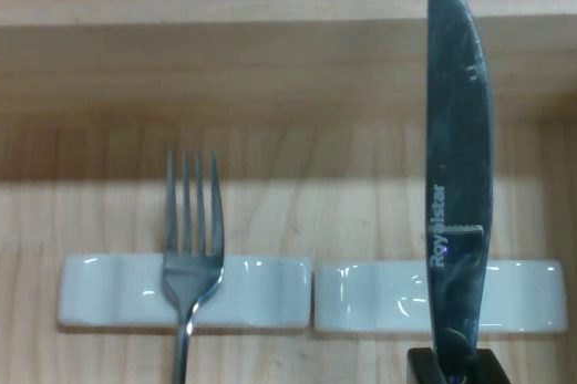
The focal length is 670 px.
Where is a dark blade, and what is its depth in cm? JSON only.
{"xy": [459, 111], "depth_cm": 16.8}
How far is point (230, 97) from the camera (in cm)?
29.7
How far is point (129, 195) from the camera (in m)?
0.319
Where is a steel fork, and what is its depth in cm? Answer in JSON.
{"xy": [191, 276], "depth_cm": 29.9}
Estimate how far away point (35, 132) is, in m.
0.327
